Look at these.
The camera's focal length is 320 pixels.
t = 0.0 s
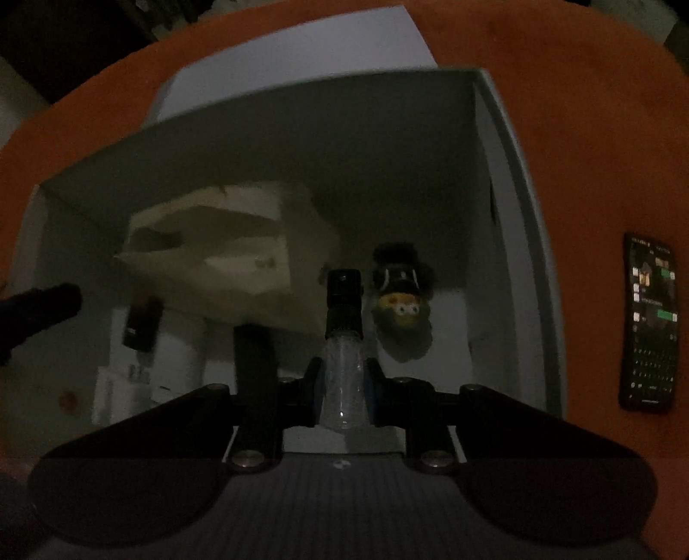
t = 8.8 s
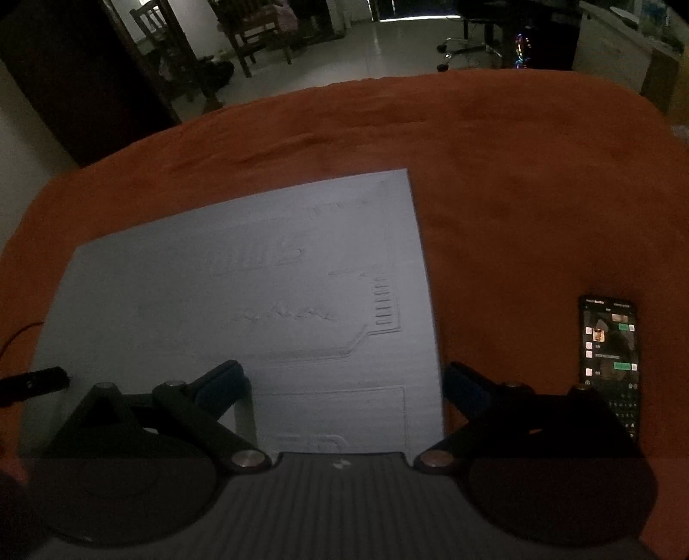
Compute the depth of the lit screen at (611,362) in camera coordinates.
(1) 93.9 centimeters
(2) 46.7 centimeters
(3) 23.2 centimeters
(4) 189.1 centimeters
(3) 23.2 centimeters
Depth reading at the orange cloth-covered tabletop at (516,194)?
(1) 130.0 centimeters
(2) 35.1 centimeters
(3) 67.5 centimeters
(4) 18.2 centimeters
(2) 35.1 centimeters
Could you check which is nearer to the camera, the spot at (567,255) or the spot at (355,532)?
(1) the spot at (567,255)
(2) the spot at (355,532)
(2) the spot at (355,532)
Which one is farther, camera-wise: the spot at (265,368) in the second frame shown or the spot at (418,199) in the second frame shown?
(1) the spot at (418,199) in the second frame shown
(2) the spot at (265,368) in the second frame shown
(1) the spot at (418,199) in the second frame shown
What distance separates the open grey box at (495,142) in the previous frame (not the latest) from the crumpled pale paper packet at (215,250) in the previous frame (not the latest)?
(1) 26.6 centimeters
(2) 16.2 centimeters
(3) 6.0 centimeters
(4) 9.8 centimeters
(2) 16.2 centimeters
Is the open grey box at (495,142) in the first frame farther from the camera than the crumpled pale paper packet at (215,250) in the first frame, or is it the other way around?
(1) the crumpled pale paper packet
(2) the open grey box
(1) the crumpled pale paper packet
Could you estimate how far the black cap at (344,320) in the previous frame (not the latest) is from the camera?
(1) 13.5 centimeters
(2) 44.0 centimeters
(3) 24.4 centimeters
(1) 13.5 centimeters
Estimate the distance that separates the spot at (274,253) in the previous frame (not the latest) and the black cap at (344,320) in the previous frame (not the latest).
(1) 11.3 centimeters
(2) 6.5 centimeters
(2) 6.5 centimeters
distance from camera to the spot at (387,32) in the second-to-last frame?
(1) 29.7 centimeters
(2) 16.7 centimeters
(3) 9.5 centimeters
(1) 29.7 centimeters
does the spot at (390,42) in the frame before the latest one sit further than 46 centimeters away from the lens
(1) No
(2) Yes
(1) No
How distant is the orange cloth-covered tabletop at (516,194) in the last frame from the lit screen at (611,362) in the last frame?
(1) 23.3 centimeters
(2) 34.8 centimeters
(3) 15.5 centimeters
(1) 23.3 centimeters
